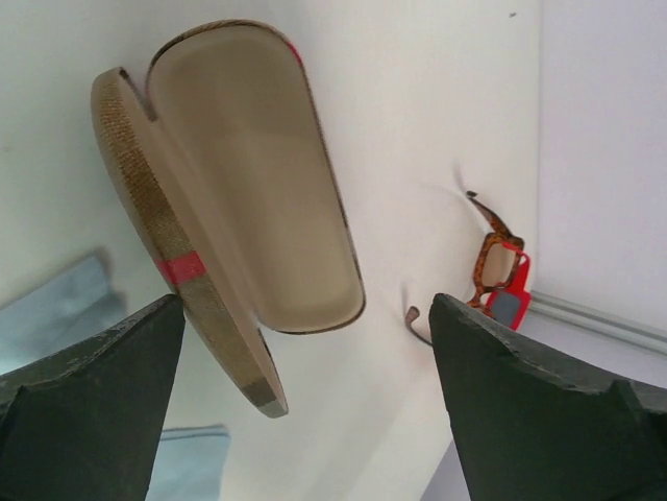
straight-line distance the surface at (424, 300) to the surface at (22, 136):
0.347 metres.
camera-to-surface at (492, 355) distance:
0.100 metres.
the surface at (316, 72)–the surface at (492, 355) distance:
0.182 metres.
the surface at (57, 24) range from camera:
0.137 metres.
the surface at (278, 171) distance from viewpoint:
0.177 metres.
sensor-to-surface at (316, 72) distance:
0.234 metres.
camera proximity the surface at (22, 136) vs the surface at (424, 300):
The surface at (22, 136).
depth of the surface at (163, 362):
0.123 metres.
